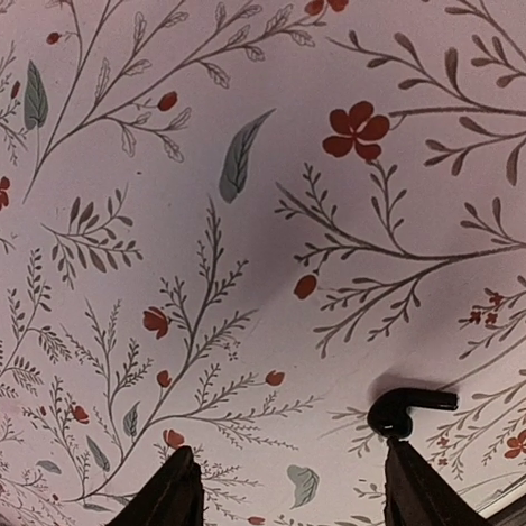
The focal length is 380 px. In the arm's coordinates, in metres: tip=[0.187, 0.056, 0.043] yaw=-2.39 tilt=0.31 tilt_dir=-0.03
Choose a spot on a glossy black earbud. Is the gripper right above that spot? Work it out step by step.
Glossy black earbud: pixel (389, 420)
Spot straight below the gripper: (315, 391)
Gap right in the image ≈ 0.027 m
Gap up in the image ≈ -0.006 m
Image right, in the arm's axes = (cos(yaw), sin(yaw)) = (cos(-2.39), sin(-2.39)) = (-0.731, -0.683)
Image up, in the arm's axes = (-sin(yaw), cos(yaw)) = (0.683, -0.731)
Move = gap right × image right + gap up × image up = 0.027 × (-0.731, -0.683) + (-0.006) × (0.683, -0.731) = (-0.024, -0.014) m
Goal = tip + move = (0.187, 0.056) + (-0.024, -0.014) = (0.163, 0.042) m
Distance to move = √((-0.024)² + (-0.014)²) = 0.028 m
Lined up (within 0.02 m)? 0.028 ≥ 0.02, so no
